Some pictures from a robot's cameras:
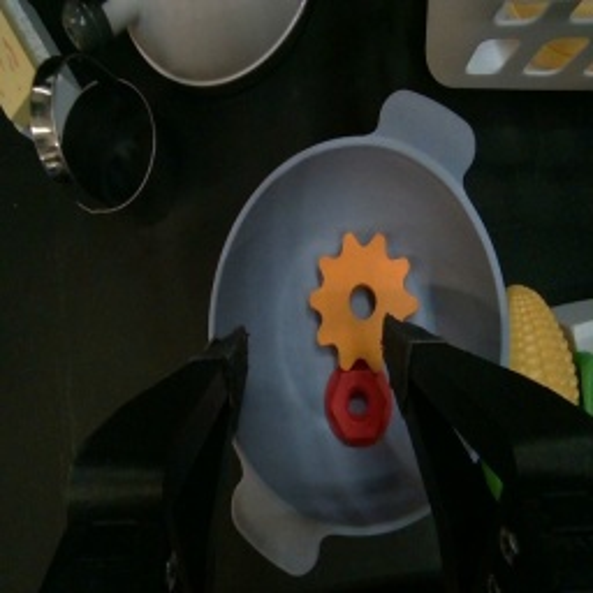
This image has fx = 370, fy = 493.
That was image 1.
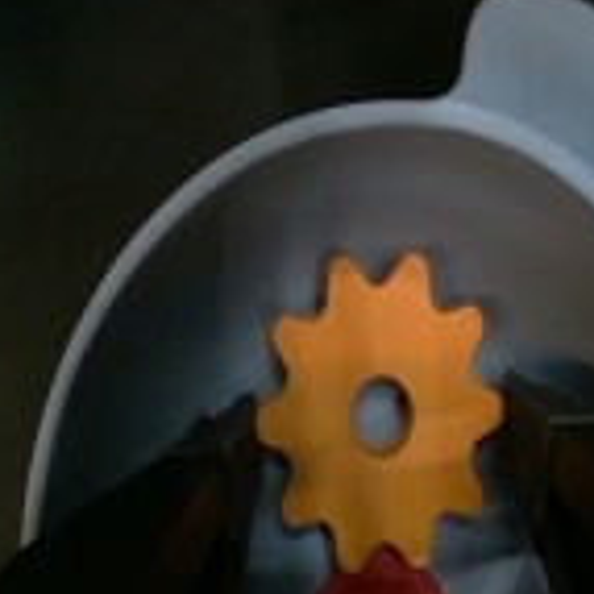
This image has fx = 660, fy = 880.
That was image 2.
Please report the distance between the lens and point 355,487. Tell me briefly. I'd say 14.2 cm.
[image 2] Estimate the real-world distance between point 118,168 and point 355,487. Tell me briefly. approx 8.7 cm
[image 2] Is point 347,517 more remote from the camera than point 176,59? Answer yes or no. no
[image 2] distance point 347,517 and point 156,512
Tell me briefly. Around 5.8 cm, point to point.
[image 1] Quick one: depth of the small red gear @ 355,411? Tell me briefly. Roughly 17.4 cm.
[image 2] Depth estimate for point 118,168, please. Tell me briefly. Roughly 17.4 cm.
